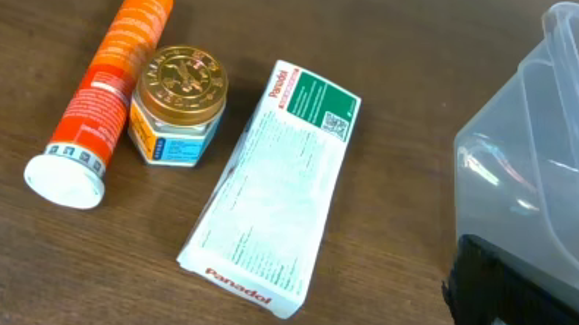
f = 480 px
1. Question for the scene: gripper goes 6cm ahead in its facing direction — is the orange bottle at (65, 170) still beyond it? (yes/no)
yes
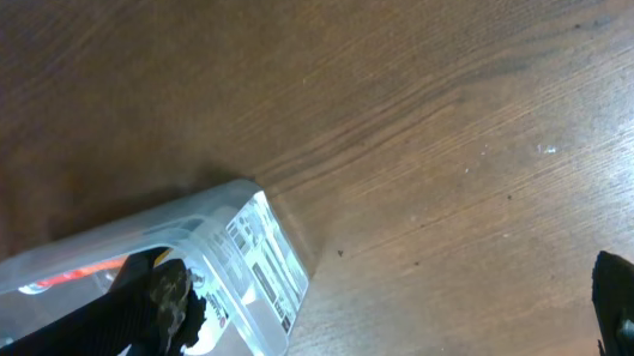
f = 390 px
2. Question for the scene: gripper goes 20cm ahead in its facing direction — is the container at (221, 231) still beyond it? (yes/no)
no
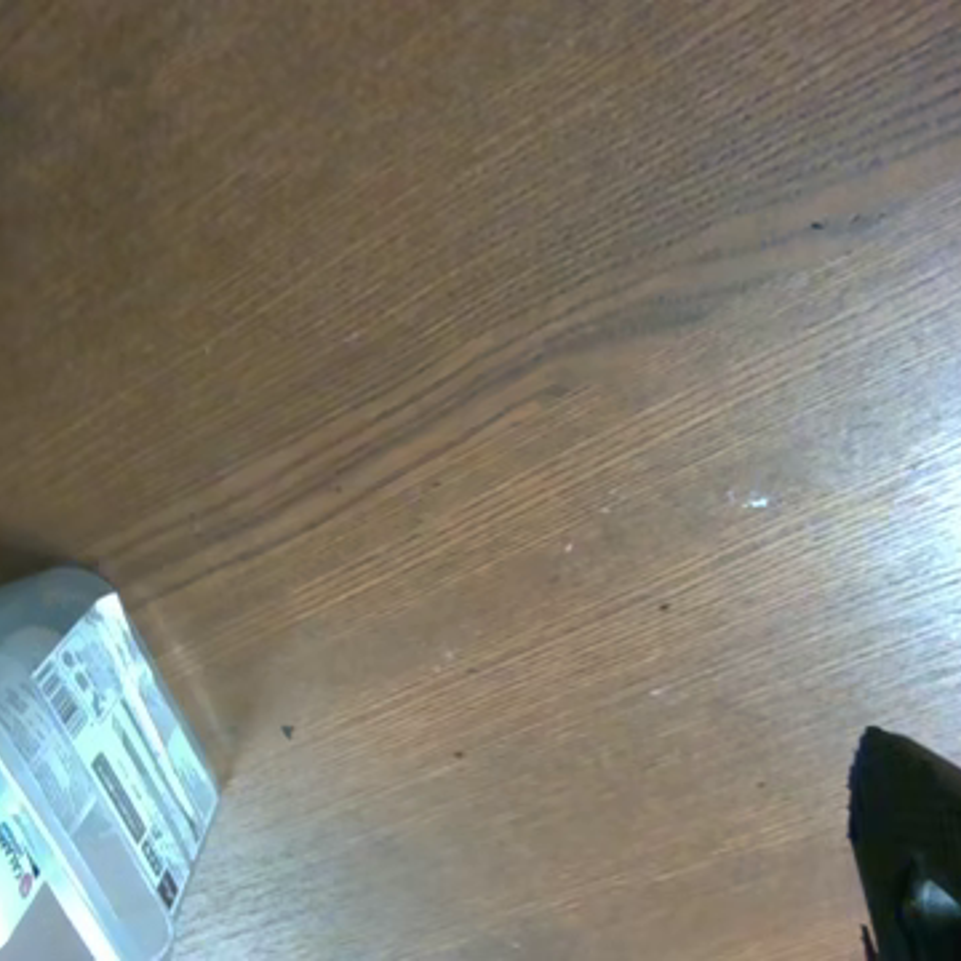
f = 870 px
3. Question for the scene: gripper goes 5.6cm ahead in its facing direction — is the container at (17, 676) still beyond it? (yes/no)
yes
